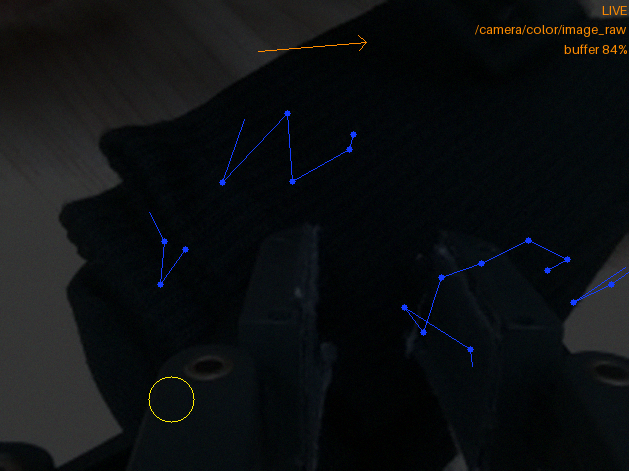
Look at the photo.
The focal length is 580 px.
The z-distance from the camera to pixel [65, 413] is 11.0 cm.
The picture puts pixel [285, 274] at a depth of 8.2 cm.
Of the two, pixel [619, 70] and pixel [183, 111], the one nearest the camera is pixel [619, 70].
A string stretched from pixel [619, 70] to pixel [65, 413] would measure 13.9 cm.
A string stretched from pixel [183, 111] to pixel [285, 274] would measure 8.6 cm.
